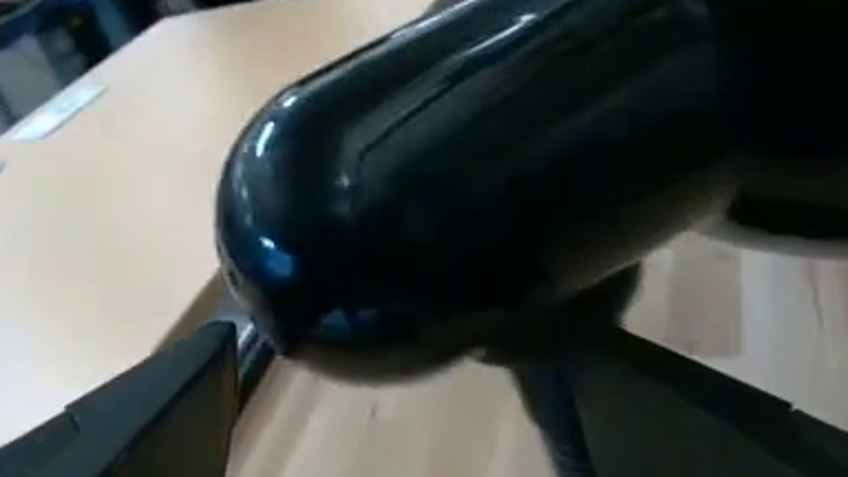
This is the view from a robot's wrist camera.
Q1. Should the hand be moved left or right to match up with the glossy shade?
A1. right

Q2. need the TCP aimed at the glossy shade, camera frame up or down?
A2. up

